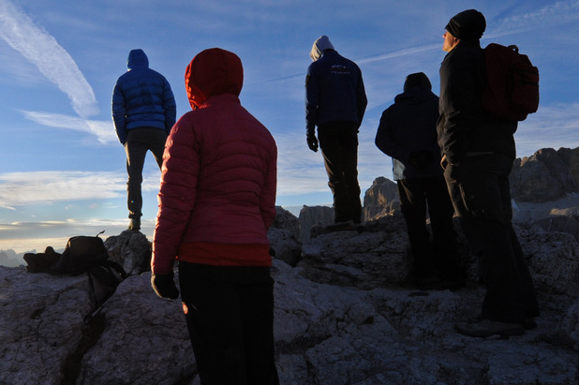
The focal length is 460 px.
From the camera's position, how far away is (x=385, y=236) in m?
8.16

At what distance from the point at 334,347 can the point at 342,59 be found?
4.87 metres

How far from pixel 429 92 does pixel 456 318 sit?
3.37 m

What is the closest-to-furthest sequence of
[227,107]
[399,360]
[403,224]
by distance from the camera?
[227,107] < [399,360] < [403,224]

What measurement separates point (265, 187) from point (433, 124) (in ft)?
13.9

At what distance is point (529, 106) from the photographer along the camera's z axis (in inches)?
220

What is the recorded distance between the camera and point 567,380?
5.25 metres

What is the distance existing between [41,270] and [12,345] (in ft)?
4.89

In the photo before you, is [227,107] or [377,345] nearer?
[227,107]

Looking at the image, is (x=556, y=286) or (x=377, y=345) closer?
(x=377, y=345)

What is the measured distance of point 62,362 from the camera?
15.7 feet

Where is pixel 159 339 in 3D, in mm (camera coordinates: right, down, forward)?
(-1556, 1723, 5183)

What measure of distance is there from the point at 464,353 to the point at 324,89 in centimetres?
444

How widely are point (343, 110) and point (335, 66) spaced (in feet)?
2.50

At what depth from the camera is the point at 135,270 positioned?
24.6ft

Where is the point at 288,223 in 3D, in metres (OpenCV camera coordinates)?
(-0.16, 0.67, 10.25)

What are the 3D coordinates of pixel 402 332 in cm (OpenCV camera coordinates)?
(140, 186, 657)

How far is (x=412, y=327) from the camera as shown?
6591mm

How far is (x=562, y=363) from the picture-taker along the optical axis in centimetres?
543

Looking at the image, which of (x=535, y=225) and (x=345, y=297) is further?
(x=535, y=225)

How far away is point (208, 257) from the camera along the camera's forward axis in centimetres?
340

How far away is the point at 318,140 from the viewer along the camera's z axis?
821cm

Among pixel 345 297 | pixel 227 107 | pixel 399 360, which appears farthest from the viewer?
pixel 345 297
